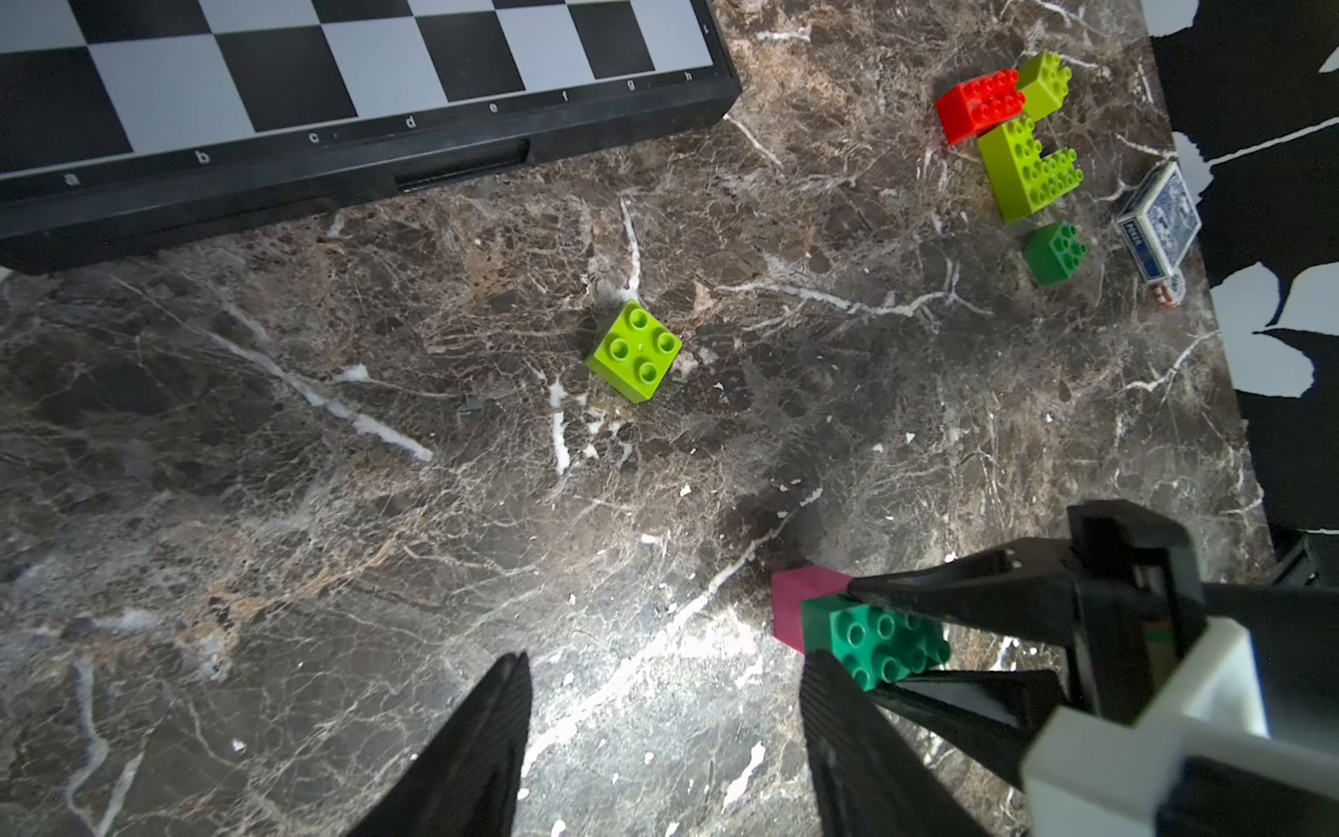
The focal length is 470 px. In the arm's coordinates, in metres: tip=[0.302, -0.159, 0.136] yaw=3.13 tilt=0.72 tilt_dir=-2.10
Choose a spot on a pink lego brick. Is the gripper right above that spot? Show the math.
Pink lego brick: at (806, 582)
Where the gripper would land: (549, 567)
Offset right in the image ≈ 0.119 m
Offset up in the image ≈ -0.012 m
Image right, in the arm's axes = (cos(yaw), sin(yaw)) = (cos(3.13), sin(3.13)) = (-1.000, 0.012)
Image up, in the arm's axes = (-sin(yaw), cos(yaw)) = (-0.012, -1.000)
Move = offset right × image right + offset up × image up = 0.119 × (-1.000, 0.012) + (-0.012) × (-0.012, -1.000) = (-0.119, 0.013) m
Goal = tip + move = (0.302, -0.159) + (-0.119, 0.013) = (0.183, -0.146) m
Length of the move = √((-0.119)² + 0.013²) = 0.120 m
Lined up (within 0.02 m)? 0.120 ≥ 0.02, so no
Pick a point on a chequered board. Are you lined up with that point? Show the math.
Chequered board: at (123, 77)
Where the gripper would land: (549, 567)
Offset right in the image ≈ -0.138 m
Offset up in the image ≈ 0.150 m
Image right, in the arm's axes = (cos(yaw), sin(yaw)) = (cos(3.13), sin(3.13)) = (-1.000, 0.012)
Image up, in the arm's axes = (-sin(yaw), cos(yaw)) = (-0.012, -1.000)
Move = offset right × image right + offset up × image up = -0.138 × (-1.000, 0.012) + 0.150 × (-0.012, -1.000) = (0.136, -0.152) m
Goal = tip + move = (0.302, -0.159) + (0.136, -0.152) = (0.438, -0.311) m
Length of the move = √(0.136² + (-0.152)²) = 0.204 m
Lined up (within 0.02 m)? 0.204 ≥ 0.02, so no
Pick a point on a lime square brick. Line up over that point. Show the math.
Lime square brick: at (639, 347)
Where the gripper would land: (549, 567)
Offset right in the image ≈ 0.034 m
Offset up in the image ≈ 0.090 m
Image right, in the arm's axes = (cos(yaw), sin(yaw)) = (cos(3.13), sin(3.13)) = (-1.000, 0.012)
Image up, in the arm's axes = (-sin(yaw), cos(yaw)) = (-0.012, -1.000)
Move = offset right × image right + offset up × image up = 0.034 × (-1.000, 0.012) + 0.090 × (-0.012, -1.000) = (-0.035, -0.090) m
Goal = tip + move = (0.302, -0.159) + (-0.035, -0.090) = (0.267, -0.249) m
Length of the move = √((-0.035)² + (-0.090)²) = 0.097 m
Lined up to begin with (within 0.02 m)? 0.097 ≥ 0.02, so no
